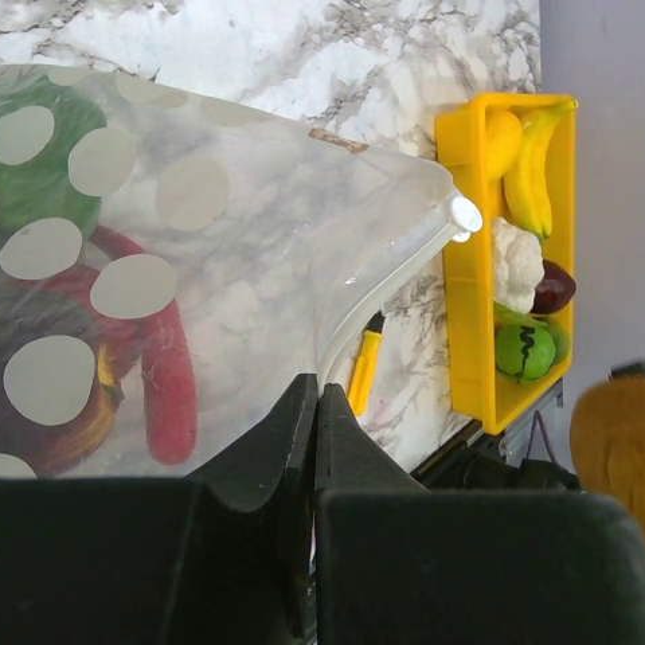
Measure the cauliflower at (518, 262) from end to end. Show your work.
Real size ≈ 9.5 cm
Opposite edges: (518, 227), (519, 313)
Apparent size = √((519 − 518)² + (313 − 227)²) = 86 px
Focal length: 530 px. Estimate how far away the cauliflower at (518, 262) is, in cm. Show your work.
Distance = focal length × real size ÷ apparent size = 530 × 9.5 ÷ 86 = 58.5 cm
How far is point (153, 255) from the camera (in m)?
0.193
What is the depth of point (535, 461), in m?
0.616
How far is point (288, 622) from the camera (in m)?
0.079
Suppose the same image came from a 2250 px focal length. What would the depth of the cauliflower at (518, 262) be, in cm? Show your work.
Distance = focal length × real size ÷ apparent size = 2250 × 9.5 ÷ 86 = 248.5 cm
